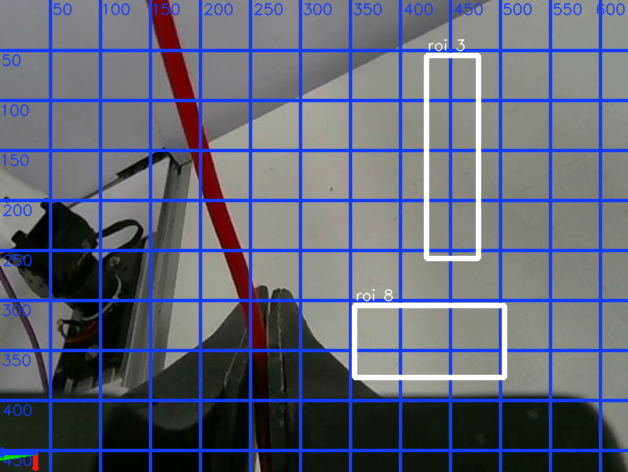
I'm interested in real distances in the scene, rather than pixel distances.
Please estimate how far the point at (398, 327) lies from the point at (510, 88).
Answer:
Around 31.4 cm
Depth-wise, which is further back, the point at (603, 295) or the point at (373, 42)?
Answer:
The point at (373, 42)
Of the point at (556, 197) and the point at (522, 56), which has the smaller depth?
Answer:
The point at (556, 197)
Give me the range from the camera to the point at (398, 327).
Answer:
Around 45.2 cm
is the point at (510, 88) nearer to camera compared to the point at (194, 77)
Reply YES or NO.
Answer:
YES
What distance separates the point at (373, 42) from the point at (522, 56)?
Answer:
Around 24.6 cm
